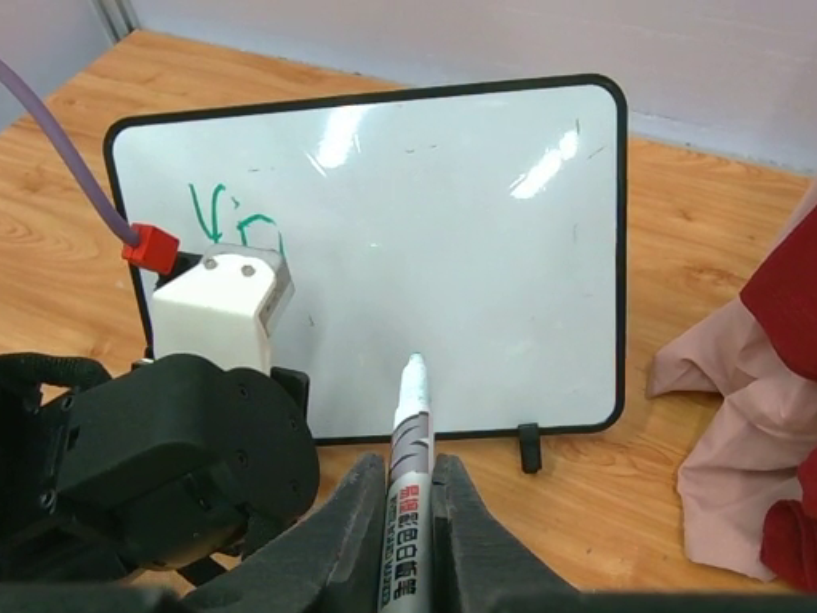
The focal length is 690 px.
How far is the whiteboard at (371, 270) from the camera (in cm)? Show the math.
True span ≈ 20.3 cm
Opposite edges: (364, 95), (379, 438)
Span in the image = √((379 - 364)² + (438 - 95)²) = 343 px
Depth = focal length × true span / span in the image = 690 × 20.3 / 343 = 40.8 cm
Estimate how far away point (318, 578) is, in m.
0.082
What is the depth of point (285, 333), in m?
0.429
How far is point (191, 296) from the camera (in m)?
0.305
